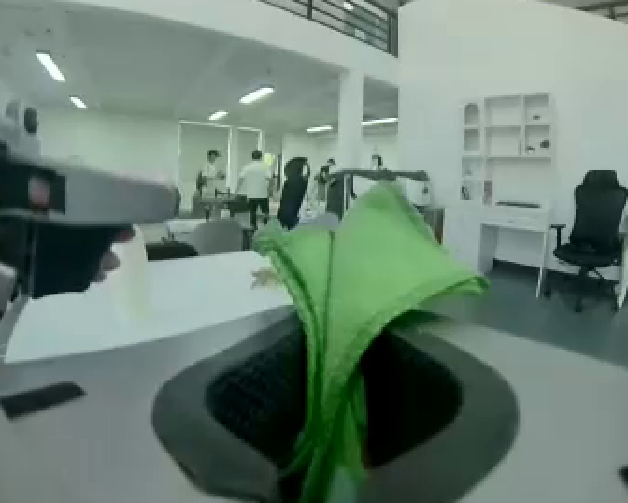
Query: The point at x=322, y=43 is how far from the camera?
Result: 2.56 metres.
Query: Say the depth of the point at x=129, y=12.
Result: 1.56 metres.
Query: Next: depth of the point at x=171, y=55 minus depth of the point at x=522, y=23.
Result: 1.02 metres.
Query: Which lies at the greater depth: the point at x=584, y=158 or the point at x=473, y=47?
Result: The point at x=473, y=47.
Query: I'm wondering how far the point at x=584, y=158 is from the point at x=129, y=12.
Result: 4.25 metres.
